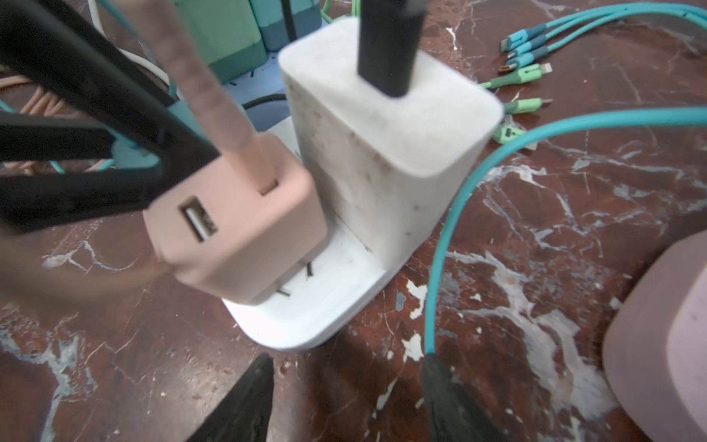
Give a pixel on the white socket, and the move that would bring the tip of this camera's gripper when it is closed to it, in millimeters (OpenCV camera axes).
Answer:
(324,306), offset (-6, -20, 3)

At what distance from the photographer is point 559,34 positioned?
0.186 metres

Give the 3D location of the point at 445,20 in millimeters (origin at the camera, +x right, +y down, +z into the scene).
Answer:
(85, -158, 209)

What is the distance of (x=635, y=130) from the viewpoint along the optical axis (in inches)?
5.84

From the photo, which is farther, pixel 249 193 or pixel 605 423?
pixel 605 423

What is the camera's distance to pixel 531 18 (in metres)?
0.198

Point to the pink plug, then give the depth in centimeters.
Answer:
(236,229), 6.2 centimeters

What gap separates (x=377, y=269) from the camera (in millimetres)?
99

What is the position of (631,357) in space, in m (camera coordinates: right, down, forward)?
(0.107, 0.047, 0.093)

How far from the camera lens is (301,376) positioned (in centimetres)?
11.7

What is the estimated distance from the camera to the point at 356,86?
2.44 inches

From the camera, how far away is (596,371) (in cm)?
10.5

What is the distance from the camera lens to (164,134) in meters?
0.071

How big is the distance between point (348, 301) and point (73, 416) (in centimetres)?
14.7

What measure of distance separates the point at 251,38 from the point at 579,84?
0.696 feet

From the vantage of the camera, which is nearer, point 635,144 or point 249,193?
point 249,193

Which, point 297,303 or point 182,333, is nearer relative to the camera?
point 297,303

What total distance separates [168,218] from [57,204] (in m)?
0.027

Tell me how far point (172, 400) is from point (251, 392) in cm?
7.8
